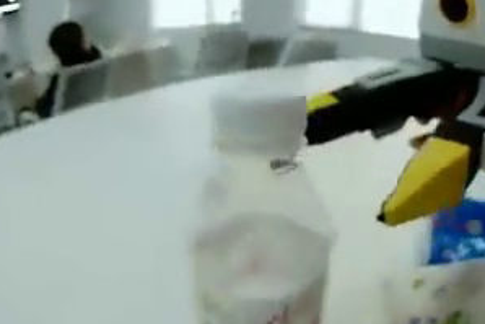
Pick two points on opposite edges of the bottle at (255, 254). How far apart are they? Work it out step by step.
Physical size ≈ 5.1 cm
Endpoints: (195, 246), (327, 264)
Apparent size = √((327 - 195)² + (264 - 246)²) = 133 px
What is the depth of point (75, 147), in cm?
56.2
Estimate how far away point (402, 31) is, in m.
2.266
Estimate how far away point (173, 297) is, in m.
0.262
